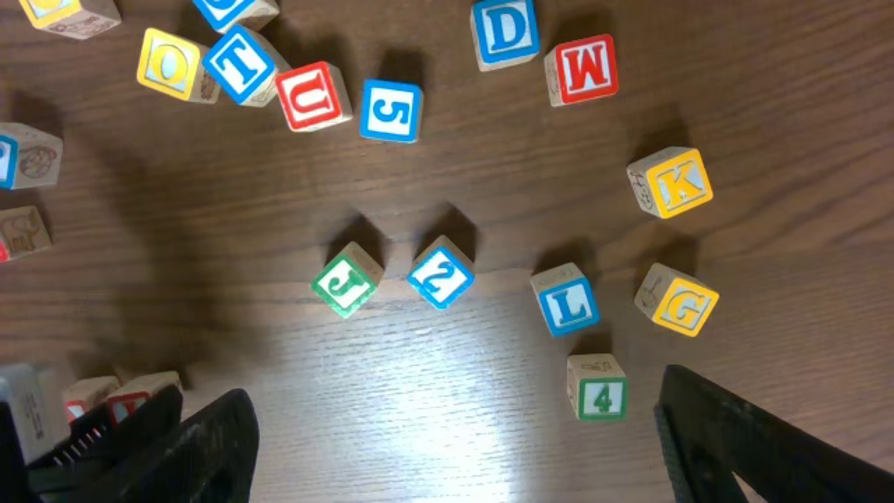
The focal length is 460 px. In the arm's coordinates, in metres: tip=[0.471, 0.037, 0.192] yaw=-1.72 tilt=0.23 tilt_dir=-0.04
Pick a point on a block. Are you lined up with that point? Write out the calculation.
Block: at (678, 302)
Going straight down, the gripper lands at: (451, 249)
Error right in the picture ≈ 0.133 m
Error up in the picture ≈ -0.030 m
Picture right, in the arm's axes = (cos(yaw), sin(yaw)) = (cos(-1.72), sin(-1.72)) = (-0.149, -0.989)
Picture up, in the arm's axes = (-sin(yaw), cos(yaw)) = (0.989, -0.149)
Move = error right × picture right + error up × picture up = 0.133 × (-0.149, -0.989) + (-0.030) × (0.989, -0.149) = (-0.049, -0.127) m
Target = tip + move = (0.471, 0.037) + (-0.049, -0.127) = (0.422, -0.090) m
Distance to move = √((-0.049)² + (-0.127)²) = 0.136 m
Lined up (within 0.02 m)? 0.136 ≥ 0.02, so no
